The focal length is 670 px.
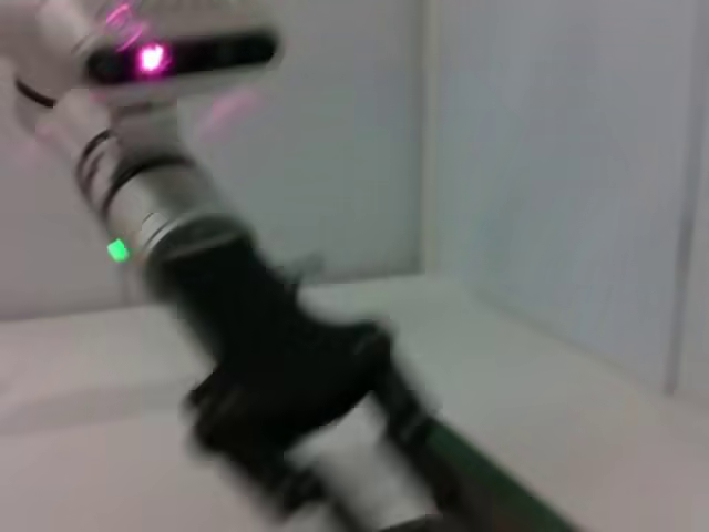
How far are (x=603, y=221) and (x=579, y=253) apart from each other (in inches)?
1.69

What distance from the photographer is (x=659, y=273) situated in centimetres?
55.0

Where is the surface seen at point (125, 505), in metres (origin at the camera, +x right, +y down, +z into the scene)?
(-0.141, 0.142, 0.406)

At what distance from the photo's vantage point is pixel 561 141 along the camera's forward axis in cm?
62.6

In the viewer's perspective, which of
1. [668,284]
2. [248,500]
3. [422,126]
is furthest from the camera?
[422,126]

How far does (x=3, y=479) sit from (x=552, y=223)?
1.640 ft

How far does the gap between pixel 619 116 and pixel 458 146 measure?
0.233 m

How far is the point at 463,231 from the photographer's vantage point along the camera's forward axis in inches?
30.90

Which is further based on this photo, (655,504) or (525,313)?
(525,313)

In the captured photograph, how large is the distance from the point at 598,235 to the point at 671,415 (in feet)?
0.532

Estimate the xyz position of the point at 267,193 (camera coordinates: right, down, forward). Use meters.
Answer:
(-0.111, -0.088, 0.786)

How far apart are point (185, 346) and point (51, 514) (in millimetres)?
261

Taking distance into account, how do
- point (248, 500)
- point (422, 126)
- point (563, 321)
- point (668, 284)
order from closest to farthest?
point (248, 500) < point (668, 284) < point (563, 321) < point (422, 126)

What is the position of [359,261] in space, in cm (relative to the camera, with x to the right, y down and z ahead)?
(-0.3, -1.0, 85.5)

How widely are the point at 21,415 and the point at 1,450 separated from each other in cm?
5.2

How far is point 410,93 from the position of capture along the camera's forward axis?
2.705 ft

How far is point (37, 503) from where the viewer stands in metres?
0.405

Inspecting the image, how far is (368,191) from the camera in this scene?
0.835 meters

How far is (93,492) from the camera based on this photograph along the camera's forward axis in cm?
41.7

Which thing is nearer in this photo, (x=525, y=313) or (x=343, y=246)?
(x=525, y=313)

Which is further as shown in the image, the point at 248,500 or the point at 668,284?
the point at 668,284

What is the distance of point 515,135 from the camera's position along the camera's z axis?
2.233ft

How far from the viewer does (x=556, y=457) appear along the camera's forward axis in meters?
0.474
